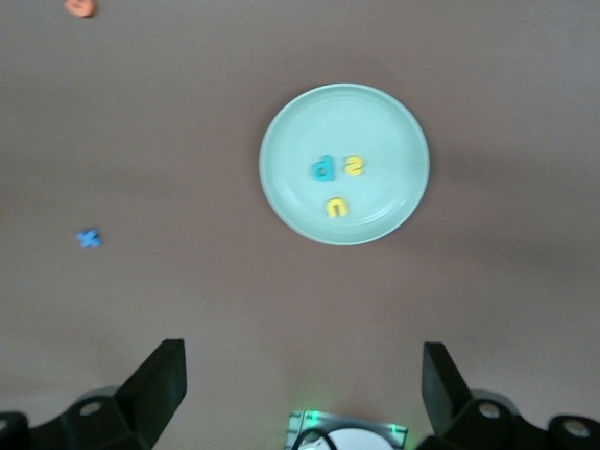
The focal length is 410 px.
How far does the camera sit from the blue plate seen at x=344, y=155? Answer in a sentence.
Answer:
Along the camera's viewing axis, the blue plate seen at x=344, y=155 is 49.3 cm out.
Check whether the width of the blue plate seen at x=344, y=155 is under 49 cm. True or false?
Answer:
true
